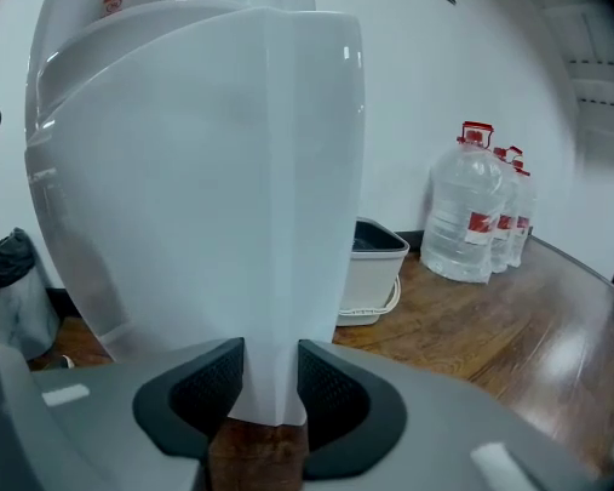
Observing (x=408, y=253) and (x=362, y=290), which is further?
(x=408, y=253)

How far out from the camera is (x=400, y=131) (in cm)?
57.2

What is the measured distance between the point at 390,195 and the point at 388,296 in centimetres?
44.5

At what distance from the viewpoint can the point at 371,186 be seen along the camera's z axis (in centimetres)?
63.2

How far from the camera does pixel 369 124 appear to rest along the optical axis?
0.539 meters

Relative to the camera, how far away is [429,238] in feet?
2.139

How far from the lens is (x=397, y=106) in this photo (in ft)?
1.742

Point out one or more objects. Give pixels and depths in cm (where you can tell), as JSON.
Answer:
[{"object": "door panel", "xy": [253, 190]}, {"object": "white tub", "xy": [373, 268], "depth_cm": 32.3}]

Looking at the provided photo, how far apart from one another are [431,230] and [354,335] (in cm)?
51.6

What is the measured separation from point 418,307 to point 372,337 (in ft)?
0.636

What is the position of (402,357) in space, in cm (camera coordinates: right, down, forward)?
(19.4, 21.4, 31.4)

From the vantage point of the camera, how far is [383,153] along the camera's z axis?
1.942 ft

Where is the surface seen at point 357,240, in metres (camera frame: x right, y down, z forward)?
(0.151, -0.015, 0.544)

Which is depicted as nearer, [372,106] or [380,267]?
[380,267]

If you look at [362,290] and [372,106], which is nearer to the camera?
[362,290]

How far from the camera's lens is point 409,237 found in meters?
0.768

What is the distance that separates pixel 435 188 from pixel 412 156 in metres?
0.144

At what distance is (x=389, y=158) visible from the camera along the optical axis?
1.986 ft
